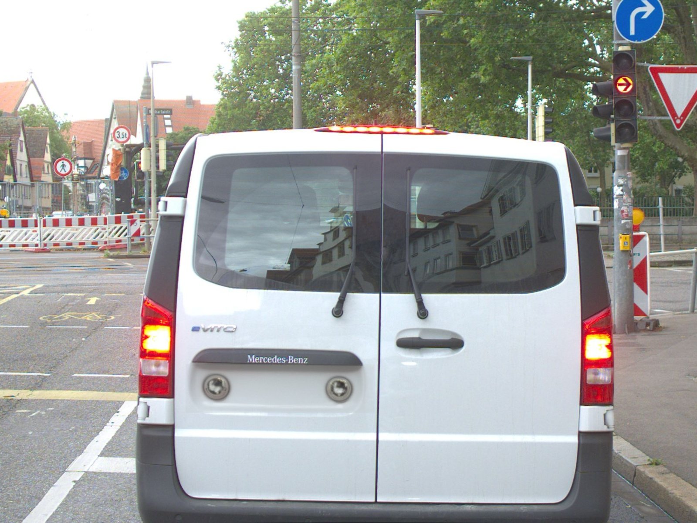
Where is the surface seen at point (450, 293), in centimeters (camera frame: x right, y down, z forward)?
(37, 11, 539)

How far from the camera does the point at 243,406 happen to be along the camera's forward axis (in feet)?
18.0

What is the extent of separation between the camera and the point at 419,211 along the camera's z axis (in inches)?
213

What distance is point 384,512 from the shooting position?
5.46 metres

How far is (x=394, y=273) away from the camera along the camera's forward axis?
5.46 m

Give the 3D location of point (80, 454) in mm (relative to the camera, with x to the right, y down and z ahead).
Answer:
(-1693, 1214, 9454)

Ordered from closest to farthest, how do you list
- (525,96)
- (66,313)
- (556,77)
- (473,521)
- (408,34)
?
(473,521) → (66,313) → (408,34) → (556,77) → (525,96)

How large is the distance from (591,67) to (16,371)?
37353mm

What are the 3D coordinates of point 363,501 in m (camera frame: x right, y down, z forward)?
(0.05, 0.87, 5.43)

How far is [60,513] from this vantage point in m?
7.75

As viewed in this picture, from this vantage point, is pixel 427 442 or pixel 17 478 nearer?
pixel 427 442

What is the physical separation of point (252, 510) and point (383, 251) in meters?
1.05

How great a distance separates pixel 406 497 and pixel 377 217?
1022mm

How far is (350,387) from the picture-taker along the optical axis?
5428 millimetres

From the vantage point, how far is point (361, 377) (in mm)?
5449

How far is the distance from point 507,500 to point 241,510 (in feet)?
3.19

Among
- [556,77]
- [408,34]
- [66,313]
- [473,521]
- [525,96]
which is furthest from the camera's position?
[525,96]

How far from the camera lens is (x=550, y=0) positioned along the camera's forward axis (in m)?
43.3

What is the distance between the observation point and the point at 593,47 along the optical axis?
47.9 metres

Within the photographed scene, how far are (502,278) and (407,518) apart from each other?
94 centimetres

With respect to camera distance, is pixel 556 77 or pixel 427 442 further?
pixel 556 77

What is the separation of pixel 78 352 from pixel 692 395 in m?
6.49

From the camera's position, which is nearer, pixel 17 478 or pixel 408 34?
pixel 17 478
